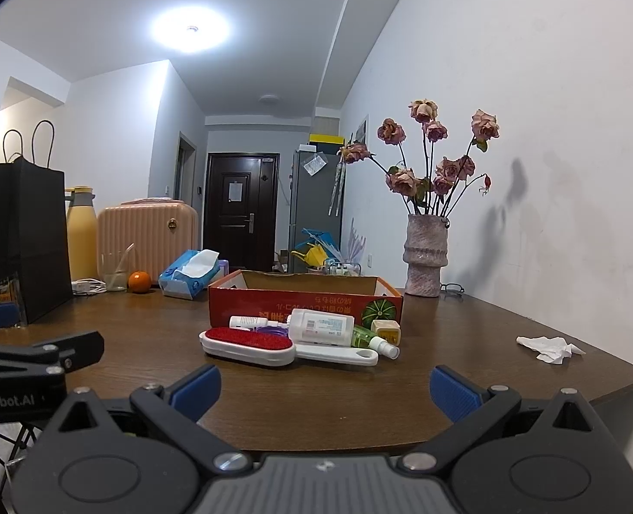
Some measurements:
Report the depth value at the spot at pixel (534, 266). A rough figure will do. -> 27 in.
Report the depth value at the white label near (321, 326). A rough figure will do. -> 16 in.
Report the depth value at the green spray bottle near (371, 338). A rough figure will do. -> 17 in.
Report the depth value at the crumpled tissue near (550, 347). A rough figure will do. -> 17 in.
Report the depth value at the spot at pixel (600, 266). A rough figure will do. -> 18 in.
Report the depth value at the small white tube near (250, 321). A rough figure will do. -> 19 in.
